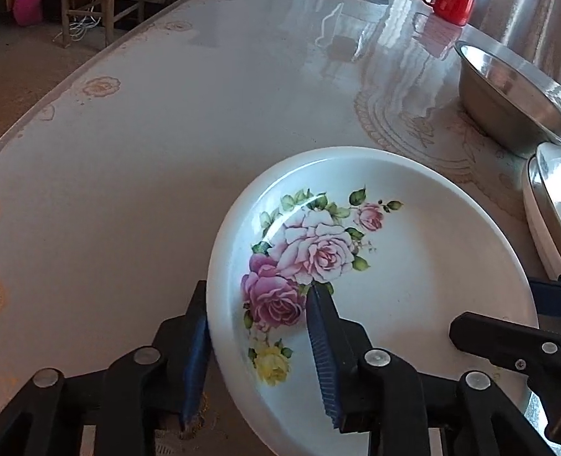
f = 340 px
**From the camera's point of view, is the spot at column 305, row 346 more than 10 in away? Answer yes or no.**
No

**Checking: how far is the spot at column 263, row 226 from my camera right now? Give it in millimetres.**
About 135 mm

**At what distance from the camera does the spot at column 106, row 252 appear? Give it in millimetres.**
About 131 mm

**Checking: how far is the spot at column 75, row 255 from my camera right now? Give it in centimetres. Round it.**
About 13 cm

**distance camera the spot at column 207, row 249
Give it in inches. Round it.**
About 6 in

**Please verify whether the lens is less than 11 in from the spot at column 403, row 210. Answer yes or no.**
Yes

